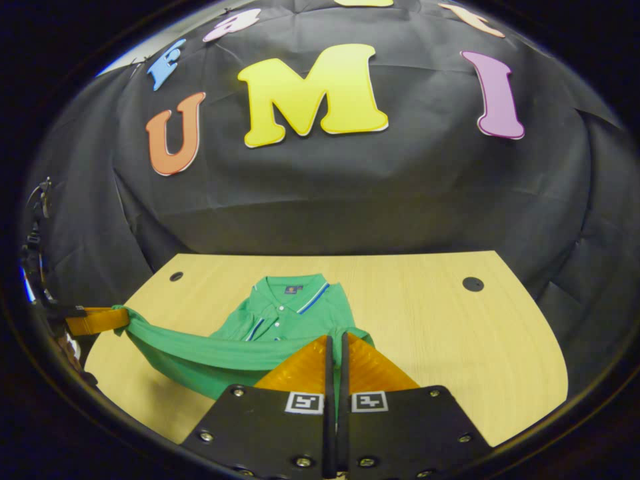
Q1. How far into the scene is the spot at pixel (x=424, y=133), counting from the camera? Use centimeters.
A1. 37.5 cm.

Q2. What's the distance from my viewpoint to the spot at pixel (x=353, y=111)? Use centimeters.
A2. 39.3 cm.

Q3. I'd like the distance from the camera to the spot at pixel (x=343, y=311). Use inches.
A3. 14.9 in.

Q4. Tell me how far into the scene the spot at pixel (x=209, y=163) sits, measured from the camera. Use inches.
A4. 20.3 in.

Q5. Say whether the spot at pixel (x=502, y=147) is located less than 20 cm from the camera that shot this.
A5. No.

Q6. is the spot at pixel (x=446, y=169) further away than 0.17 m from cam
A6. Yes.

